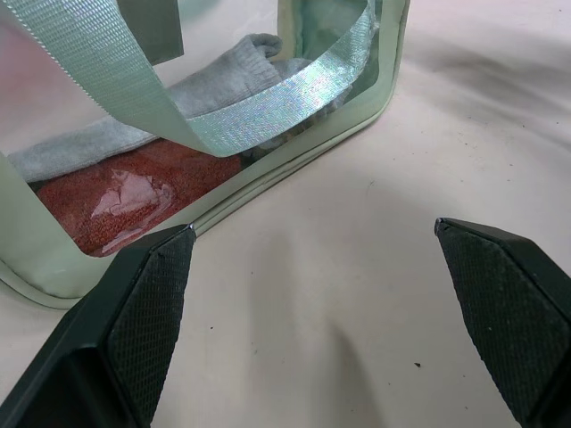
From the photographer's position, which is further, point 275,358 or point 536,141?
point 536,141

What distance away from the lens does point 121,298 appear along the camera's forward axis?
6.3cm

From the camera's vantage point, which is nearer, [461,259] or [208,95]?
[461,259]

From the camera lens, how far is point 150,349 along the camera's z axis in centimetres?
6.9

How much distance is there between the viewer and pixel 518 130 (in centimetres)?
23.9

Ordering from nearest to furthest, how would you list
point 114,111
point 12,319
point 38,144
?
1. point 114,111
2. point 12,319
3. point 38,144

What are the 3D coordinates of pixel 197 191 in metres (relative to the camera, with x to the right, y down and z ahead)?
(-0.047, -0.012, 0.189)

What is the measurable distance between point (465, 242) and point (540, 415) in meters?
0.038

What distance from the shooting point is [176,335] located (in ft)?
0.269

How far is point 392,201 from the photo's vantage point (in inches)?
7.73

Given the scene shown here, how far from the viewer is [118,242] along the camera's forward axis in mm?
171

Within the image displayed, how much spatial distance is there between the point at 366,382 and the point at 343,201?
0.096 meters

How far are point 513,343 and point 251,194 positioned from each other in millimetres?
154

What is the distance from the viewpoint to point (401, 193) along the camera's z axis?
0.658ft

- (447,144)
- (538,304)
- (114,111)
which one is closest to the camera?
(538,304)

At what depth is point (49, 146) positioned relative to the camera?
188 mm

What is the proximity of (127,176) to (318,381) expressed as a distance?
13.7 cm

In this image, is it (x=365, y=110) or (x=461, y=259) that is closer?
(x=461, y=259)

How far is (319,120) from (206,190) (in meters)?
0.078

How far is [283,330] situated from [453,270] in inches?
3.04

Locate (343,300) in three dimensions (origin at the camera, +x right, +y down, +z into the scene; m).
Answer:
(0.025, 0.038, 0.155)

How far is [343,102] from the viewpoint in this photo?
0.716ft

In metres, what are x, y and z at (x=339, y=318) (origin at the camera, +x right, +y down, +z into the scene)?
(0.022, 0.045, 0.149)
